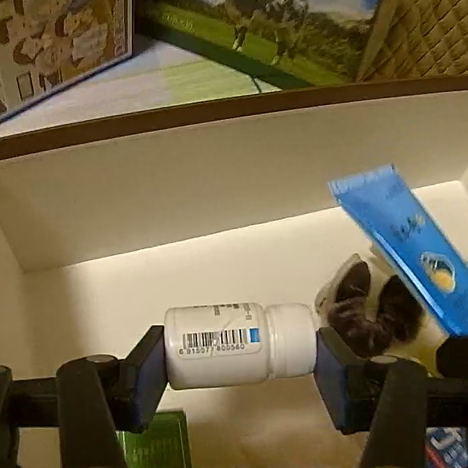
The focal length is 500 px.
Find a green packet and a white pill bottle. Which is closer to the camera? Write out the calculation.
Green packet: pixel (160, 444), depth ≈ 19.3 cm
White pill bottle: pixel (239, 344), depth ≈ 14.6 cm
Compare the depths: 14.6 < 19.3
Closer: white pill bottle
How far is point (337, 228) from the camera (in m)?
0.340
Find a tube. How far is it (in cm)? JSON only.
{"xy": [421, 255], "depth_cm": 17.8}
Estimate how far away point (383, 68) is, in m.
0.576
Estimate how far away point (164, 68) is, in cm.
42.3
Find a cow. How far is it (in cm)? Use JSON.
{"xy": [261, 3], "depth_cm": 36.7}
